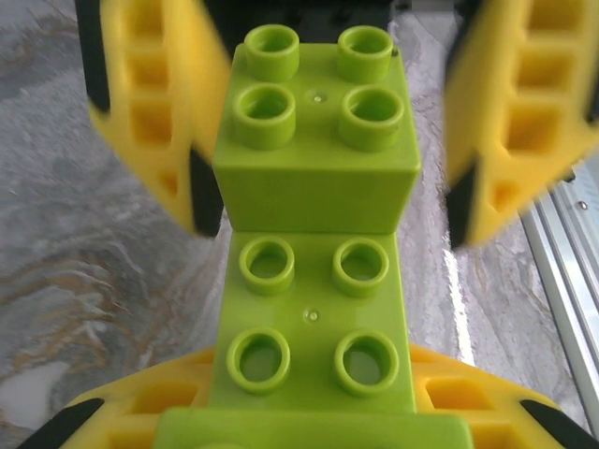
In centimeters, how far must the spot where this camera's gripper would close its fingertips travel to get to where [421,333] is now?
13.3

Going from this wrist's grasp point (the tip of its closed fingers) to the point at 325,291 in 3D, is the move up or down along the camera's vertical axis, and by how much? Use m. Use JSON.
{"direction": "up", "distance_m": 0.024}

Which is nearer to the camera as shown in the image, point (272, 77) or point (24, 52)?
point (272, 77)

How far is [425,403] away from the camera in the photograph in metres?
0.061

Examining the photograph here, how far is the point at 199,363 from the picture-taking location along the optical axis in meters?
0.077

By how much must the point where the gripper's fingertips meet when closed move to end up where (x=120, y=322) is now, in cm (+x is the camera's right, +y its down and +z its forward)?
(-7.6, 0.4, 5.5)

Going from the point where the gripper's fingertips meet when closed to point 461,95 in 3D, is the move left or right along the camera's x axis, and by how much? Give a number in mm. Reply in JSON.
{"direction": "right", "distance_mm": 36}

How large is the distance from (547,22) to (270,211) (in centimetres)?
6.9

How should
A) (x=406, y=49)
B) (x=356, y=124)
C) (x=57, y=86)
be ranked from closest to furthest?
(x=356, y=124)
(x=57, y=86)
(x=406, y=49)

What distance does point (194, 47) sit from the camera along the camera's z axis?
0.288ft

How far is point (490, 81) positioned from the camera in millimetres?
75

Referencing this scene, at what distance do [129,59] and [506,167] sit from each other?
0.088 meters

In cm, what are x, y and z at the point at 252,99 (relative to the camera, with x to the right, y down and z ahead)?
(-0.9, -2.1, 6.1)

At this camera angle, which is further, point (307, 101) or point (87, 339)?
point (87, 339)

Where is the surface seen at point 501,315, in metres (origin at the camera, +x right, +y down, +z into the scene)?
(0.130, 0.060, 0.240)

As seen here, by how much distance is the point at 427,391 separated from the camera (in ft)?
0.225

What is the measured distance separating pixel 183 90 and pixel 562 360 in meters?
0.282

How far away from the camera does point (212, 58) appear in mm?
99

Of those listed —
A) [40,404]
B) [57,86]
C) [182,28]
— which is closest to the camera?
[182,28]

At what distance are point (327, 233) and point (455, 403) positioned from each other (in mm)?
42

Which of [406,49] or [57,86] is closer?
[57,86]

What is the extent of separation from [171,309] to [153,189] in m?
0.083

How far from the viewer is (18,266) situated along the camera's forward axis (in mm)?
143

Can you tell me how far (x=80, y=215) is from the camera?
0.533 feet

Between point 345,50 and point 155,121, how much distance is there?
5.0 centimetres

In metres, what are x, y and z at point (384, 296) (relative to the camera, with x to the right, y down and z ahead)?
(0.013, 0.012, 0.062)

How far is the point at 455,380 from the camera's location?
69 mm
